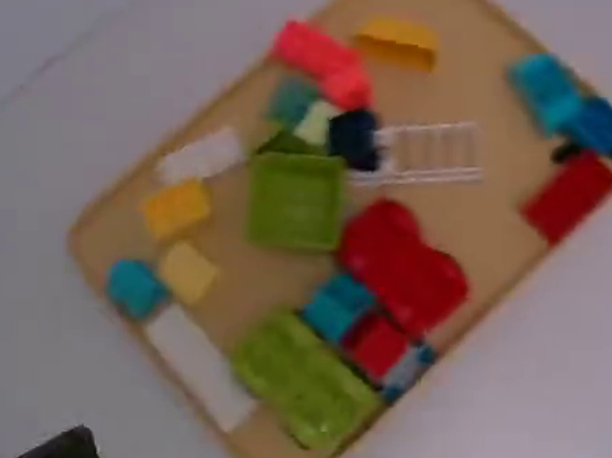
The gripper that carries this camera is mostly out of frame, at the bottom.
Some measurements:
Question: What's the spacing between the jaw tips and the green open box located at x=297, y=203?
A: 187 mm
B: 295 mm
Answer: B

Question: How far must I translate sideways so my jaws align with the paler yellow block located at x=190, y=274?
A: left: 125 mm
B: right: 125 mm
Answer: A

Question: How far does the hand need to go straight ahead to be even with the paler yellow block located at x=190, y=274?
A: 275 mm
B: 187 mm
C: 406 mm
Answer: A

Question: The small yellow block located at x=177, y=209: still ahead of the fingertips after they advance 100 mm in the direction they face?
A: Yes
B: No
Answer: A

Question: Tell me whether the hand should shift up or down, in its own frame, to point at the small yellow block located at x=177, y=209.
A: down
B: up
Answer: A

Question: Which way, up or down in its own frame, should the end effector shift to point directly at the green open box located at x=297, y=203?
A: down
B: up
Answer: A

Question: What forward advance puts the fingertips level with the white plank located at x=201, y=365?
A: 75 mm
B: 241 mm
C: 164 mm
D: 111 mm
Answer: B

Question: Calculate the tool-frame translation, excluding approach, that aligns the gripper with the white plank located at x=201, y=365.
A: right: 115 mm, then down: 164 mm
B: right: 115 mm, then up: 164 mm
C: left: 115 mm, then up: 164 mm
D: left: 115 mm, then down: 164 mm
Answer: D

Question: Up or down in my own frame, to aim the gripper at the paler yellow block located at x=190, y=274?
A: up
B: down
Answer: B

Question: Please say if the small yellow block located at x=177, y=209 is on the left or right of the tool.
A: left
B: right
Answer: A

